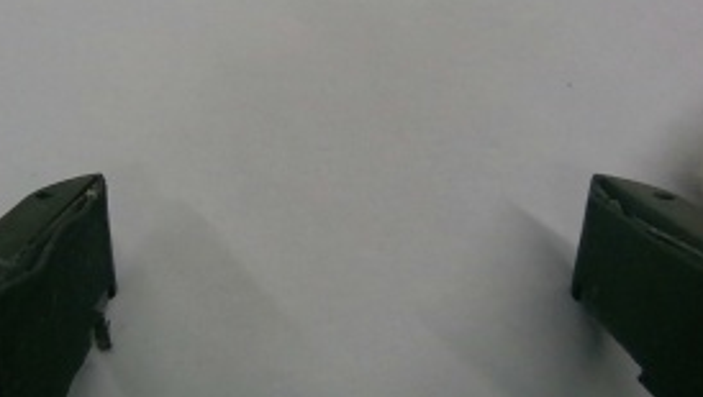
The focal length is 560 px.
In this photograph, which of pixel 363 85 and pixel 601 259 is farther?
pixel 363 85

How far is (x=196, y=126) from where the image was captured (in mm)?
116

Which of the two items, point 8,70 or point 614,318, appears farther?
point 8,70

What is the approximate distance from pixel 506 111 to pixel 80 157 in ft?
0.299

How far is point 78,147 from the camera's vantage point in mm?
111

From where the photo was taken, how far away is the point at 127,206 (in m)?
0.107

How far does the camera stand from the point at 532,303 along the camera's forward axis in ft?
0.350

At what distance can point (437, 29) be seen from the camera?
0.133m

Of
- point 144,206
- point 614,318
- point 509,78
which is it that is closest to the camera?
point 614,318

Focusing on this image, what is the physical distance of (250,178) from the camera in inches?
4.40

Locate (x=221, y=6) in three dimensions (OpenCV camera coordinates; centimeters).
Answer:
(-3.1, -4.7, 13.0)

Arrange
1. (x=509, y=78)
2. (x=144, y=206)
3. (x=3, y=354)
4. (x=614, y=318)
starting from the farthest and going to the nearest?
(x=509, y=78) → (x=144, y=206) → (x=614, y=318) → (x=3, y=354)

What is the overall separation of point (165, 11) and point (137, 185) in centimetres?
4.7

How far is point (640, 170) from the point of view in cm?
12.1

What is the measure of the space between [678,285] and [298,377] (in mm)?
58

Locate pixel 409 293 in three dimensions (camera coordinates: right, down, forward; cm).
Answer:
(1.0, 1.7, 10.5)

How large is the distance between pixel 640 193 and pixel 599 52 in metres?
0.062

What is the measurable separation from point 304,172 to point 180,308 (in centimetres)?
3.6

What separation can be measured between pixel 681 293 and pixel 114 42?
11.8 cm

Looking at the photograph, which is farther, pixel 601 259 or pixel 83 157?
pixel 83 157

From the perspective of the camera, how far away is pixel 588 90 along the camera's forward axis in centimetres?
12.9

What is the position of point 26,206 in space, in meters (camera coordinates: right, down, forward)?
(-0.044, 0.001, 0.071)

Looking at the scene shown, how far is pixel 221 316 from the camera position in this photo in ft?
0.327
